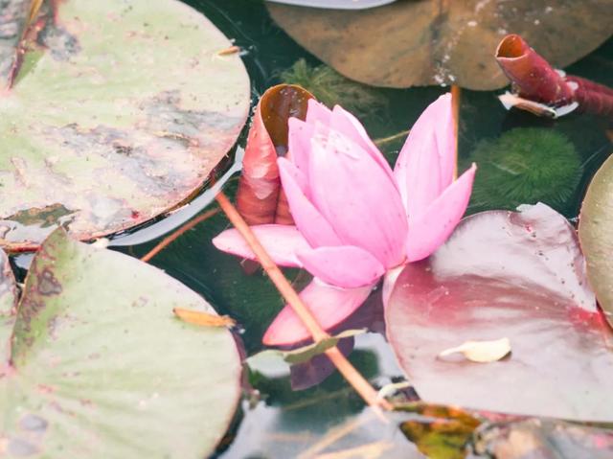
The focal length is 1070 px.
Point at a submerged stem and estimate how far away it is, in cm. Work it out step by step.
Pixel: (300, 306)
Opposite edges: (217, 195), (376, 409)
Apparent size = sqrt((376 - 217)**2 + (409 - 195)**2) = 267 px
True size ~ 12.0 cm
Depth = focal length * true size / apparent size = 1070 * 12.0 / 267 = 48.1 cm
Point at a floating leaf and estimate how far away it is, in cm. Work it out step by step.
Pixel: (266, 153)
Opposite edges: (255, 224), (283, 84)
Apparent size = sqrt((283 - 255)**2 + (224 - 84)**2) = 143 px
True size ~ 6.9 cm
Depth = focal length * true size / apparent size = 1070 * 6.9 / 143 = 51.6 cm
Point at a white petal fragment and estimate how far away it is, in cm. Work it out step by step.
Pixel: (481, 350)
Opposite edges: (439, 354), (510, 348)
Apparent size = sqrt((510 - 439)**2 + (354 - 348)**2) = 71 px
True size ~ 2.9 cm
Depth = focal length * true size / apparent size = 1070 * 2.9 / 71 = 43.7 cm
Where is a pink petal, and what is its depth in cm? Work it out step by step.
Pixel: (357, 198)
Opposite edges: (316, 137), (399, 262)
Apparent size = sqrt((399 - 316)**2 + (262 - 137)**2) = 150 px
True size ~ 6.3 cm
Depth = focal length * true size / apparent size = 1070 * 6.3 / 150 = 44.9 cm
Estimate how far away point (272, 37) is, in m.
0.635
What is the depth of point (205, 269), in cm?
52.1
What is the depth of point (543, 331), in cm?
44.7
